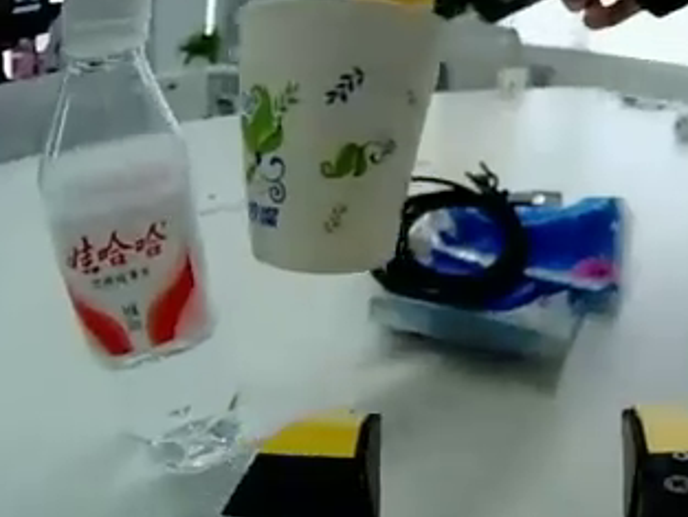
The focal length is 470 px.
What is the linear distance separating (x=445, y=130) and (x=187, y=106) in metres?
2.64

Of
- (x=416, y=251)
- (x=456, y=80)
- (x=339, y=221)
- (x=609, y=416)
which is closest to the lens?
(x=339, y=221)

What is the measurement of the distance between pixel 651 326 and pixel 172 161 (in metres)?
0.26

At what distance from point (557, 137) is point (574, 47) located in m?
2.00

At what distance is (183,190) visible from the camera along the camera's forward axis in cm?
14.0

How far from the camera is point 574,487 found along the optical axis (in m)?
0.15

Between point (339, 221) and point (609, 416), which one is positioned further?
point (609, 416)

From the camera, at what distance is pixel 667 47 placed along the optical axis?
1754 millimetres

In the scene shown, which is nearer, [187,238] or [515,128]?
[187,238]

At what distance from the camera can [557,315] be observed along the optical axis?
0.783 ft

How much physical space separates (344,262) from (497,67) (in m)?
1.60

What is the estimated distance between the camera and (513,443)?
6.92 inches

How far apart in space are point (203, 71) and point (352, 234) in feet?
10.76

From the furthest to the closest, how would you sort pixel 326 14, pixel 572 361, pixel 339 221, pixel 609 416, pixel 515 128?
pixel 515 128 → pixel 572 361 → pixel 609 416 → pixel 339 221 → pixel 326 14

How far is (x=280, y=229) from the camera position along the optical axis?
0.484ft

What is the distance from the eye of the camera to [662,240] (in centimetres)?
33.1

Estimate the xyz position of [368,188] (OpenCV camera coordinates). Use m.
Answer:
(0.007, -0.021, 0.138)

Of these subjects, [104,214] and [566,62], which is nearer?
[104,214]

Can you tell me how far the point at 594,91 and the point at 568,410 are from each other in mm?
1734

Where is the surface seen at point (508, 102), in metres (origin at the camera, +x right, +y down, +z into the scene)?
(0.422, -0.412, 1.120)

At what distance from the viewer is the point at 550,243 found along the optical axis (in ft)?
0.95

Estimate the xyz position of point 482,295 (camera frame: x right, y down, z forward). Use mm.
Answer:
(80, 22, 261)

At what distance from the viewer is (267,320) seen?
0.28 metres
